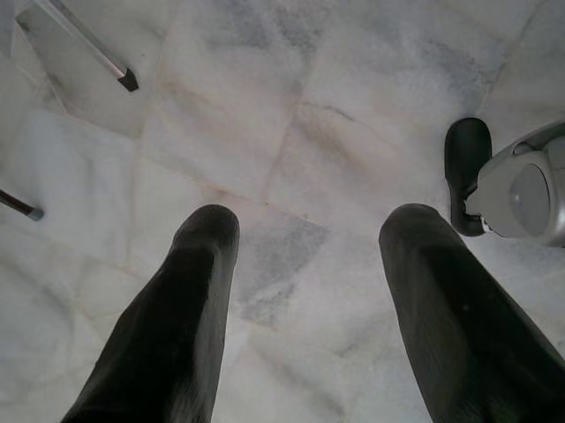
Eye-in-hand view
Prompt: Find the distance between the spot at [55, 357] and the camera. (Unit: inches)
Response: About 34.6 inches.

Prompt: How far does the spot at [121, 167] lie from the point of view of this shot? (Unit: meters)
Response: About 0.712 meters.

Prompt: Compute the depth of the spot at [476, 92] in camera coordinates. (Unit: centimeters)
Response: About 55.5 centimeters.

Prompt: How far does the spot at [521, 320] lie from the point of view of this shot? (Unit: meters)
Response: About 0.061 meters.

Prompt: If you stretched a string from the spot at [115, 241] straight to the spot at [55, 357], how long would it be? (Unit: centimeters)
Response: About 38.3 centimeters.

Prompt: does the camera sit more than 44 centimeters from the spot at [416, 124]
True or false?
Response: True.

